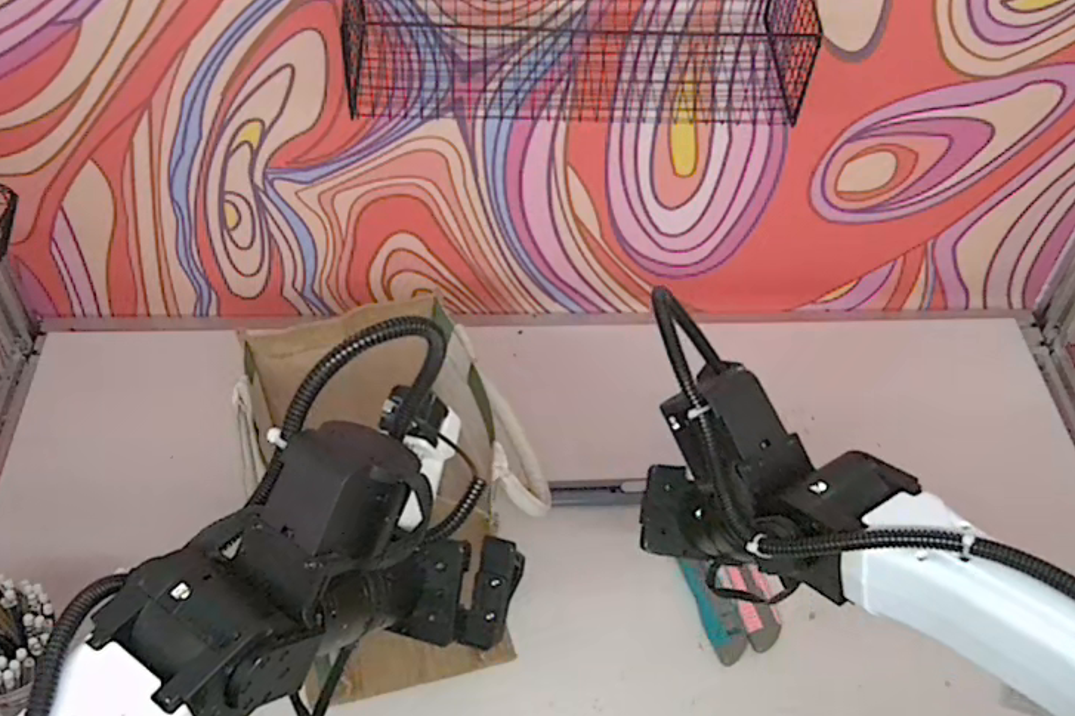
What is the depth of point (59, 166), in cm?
110.8
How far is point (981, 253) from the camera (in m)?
1.207
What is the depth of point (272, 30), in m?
0.999
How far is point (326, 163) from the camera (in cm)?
110.9
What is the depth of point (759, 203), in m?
1.153
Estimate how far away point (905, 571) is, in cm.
57.2
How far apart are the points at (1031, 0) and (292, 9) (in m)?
0.670
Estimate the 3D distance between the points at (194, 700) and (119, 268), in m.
0.845
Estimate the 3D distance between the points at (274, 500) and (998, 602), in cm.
36.3
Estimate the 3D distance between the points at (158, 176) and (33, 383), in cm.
28.0
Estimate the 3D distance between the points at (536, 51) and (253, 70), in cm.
26.9
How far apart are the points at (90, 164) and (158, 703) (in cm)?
79.4
